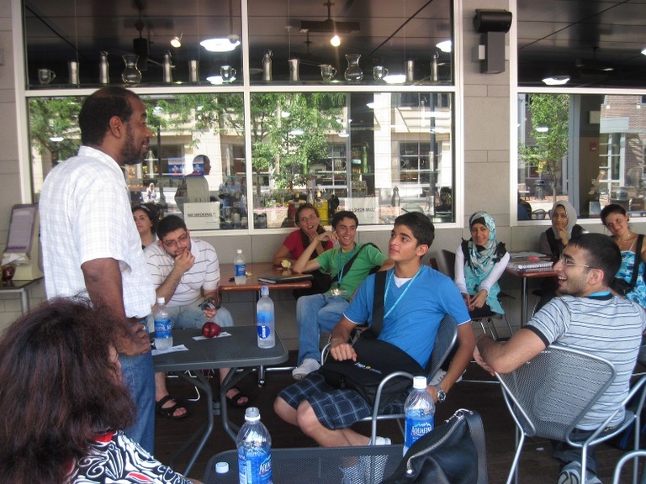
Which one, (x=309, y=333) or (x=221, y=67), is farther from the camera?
(x=221, y=67)

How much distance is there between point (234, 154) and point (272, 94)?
662 mm

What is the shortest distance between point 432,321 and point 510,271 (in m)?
2.29

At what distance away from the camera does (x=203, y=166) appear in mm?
5688

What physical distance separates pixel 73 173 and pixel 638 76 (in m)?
6.20

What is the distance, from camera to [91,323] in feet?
4.00

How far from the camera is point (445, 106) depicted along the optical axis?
226 inches

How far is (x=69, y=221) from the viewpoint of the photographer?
2062mm

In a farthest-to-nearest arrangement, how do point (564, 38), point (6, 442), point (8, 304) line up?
point (564, 38) → point (8, 304) → point (6, 442)

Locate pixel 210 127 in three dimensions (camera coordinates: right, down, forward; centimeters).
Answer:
(-106, -108, 564)

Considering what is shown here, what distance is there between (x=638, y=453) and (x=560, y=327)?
19.3 inches

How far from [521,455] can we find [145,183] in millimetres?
4037

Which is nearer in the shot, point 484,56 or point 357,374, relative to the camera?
point 357,374

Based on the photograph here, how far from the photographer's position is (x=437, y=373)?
2879 millimetres

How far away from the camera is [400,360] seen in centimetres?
266

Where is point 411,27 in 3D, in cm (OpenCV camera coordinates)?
(87, -211, 589)

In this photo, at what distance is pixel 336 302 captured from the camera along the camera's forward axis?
14.7 ft

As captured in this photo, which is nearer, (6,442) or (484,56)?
(6,442)

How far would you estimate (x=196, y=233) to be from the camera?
5559 millimetres

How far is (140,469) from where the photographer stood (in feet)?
4.33

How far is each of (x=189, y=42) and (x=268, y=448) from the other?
483cm

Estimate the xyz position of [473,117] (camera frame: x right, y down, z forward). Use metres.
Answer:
(1.41, -1.17, 5.62)

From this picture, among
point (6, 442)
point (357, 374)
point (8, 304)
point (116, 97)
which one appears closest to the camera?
point (6, 442)
